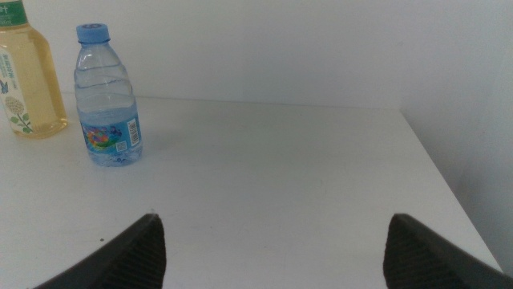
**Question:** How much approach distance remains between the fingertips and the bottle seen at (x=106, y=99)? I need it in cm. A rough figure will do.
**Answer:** 29 cm

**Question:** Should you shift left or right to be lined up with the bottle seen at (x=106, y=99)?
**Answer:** Left

